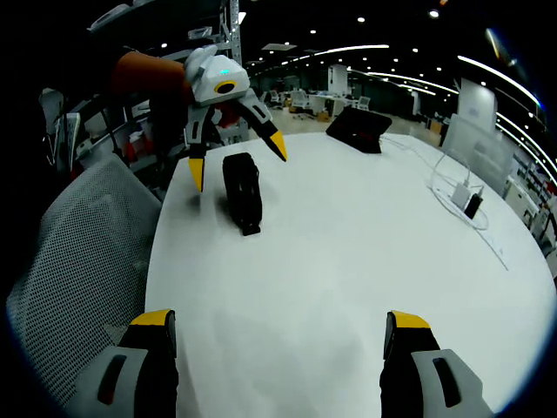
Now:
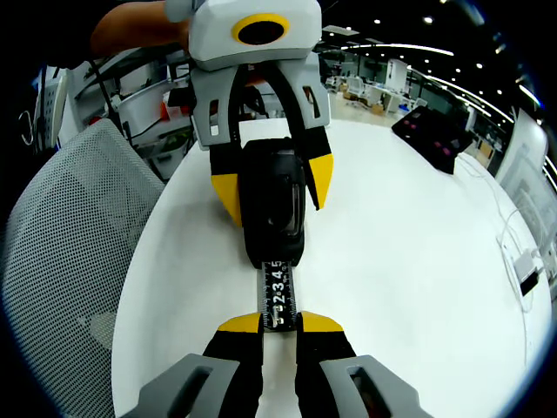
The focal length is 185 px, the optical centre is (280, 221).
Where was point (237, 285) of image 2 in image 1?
[234, 238]
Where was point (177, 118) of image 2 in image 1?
[144, 157]
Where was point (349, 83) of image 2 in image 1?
[293, 97]
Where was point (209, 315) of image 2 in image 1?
[220, 258]
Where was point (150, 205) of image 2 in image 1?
[154, 218]
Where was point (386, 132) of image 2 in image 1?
[322, 136]
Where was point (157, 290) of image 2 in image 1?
[180, 258]
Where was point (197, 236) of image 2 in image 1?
[201, 222]
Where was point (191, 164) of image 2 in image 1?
[178, 186]
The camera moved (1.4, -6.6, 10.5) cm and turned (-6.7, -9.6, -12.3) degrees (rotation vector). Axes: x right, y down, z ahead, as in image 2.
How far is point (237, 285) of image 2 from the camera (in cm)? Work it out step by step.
Match in image 1: (234, 238)
Lens distortion: small
Corrected for the turn = (234, 238) rotated by (6.7, 9.6, 12.3) degrees = (266, 210)
Parallax in y = 210 - 285 = -75 px
Pixels from centre = 210 - 221 = -11 px
Depth = (focal length · move down - pixels from centre · move ahead) / parallax = (185 · (-6.6) - (-11) · 10.5) / (-75) = (-1221 - (-115.5)) / (-75) = -1105.5 / (-75) = 14.7 cm
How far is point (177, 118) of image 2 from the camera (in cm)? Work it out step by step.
Match in image 1: (144, 157)
Lens distortion: too large to triangulate
Depth by eye ≈ 89.2 cm
